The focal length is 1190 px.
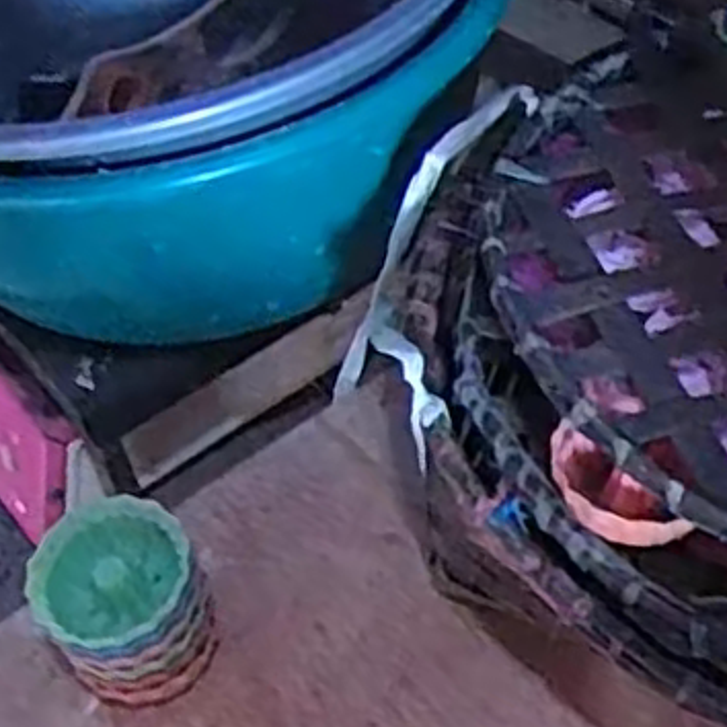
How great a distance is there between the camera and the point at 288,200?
0.63 metres

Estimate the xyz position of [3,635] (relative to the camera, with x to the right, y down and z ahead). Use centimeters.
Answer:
(-15.8, 12.0, 53.9)

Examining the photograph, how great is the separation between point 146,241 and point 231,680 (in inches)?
9.80

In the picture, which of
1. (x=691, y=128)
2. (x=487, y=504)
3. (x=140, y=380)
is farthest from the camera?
(x=140, y=380)

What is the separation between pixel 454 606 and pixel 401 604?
0.03m

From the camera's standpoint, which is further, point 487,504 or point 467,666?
point 467,666

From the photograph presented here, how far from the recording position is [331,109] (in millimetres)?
608

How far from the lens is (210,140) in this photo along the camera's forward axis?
0.60 meters

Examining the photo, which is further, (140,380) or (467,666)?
(140,380)

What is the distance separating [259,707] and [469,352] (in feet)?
0.57

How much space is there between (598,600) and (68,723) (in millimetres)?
240

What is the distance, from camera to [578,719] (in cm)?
48.1

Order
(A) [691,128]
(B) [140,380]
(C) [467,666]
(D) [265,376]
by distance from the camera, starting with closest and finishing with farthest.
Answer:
(C) [467,666]
(A) [691,128]
(B) [140,380]
(D) [265,376]

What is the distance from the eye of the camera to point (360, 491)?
1.875 ft

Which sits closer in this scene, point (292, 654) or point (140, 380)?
point (292, 654)

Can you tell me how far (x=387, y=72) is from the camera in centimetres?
63.2

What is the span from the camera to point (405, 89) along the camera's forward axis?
2.118 ft

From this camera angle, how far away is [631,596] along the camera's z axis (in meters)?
0.41

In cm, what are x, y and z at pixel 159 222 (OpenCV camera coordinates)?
(-10.6, -7.3, 62.7)

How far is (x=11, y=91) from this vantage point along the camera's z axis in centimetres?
91.2

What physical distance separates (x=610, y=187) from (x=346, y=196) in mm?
170

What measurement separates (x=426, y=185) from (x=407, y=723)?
262mm

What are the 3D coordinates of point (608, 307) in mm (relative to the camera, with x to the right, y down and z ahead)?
(99, -23, 478)
